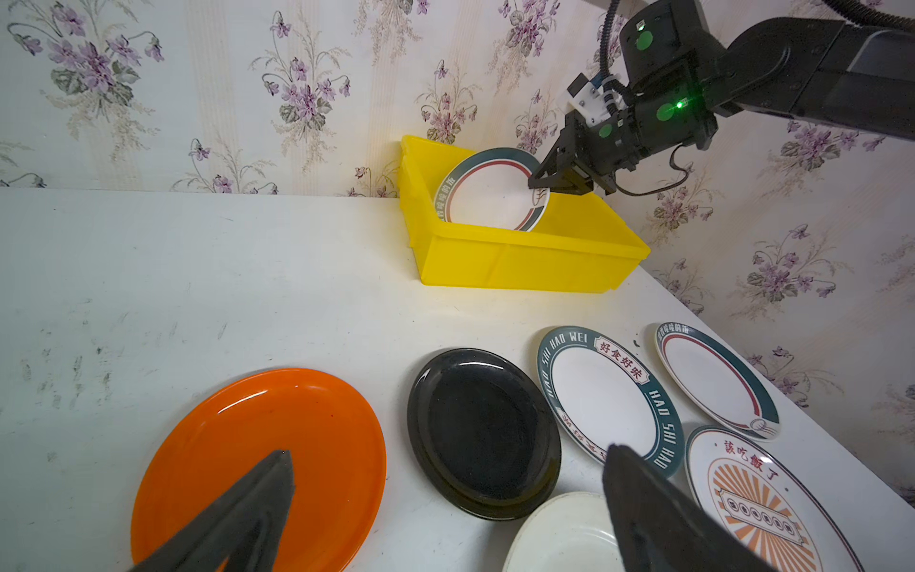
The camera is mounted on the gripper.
Question: What's the remaining forward stroke to the white thin-rimmed plate @ (x=484, y=195)? (Unit: inches) Number only.
Answer: 16.4

Question: Hey, is the lettered plate @ (x=608, y=400) within 23 inches of your fingertips right now? Answer yes or no.
Answer: Yes

Question: lateral delta fingertips to the white thin-rimmed plate @ (x=484, y=195)
(Unit: inches) Number only. Use signs: + is right.
Answer: +2.1

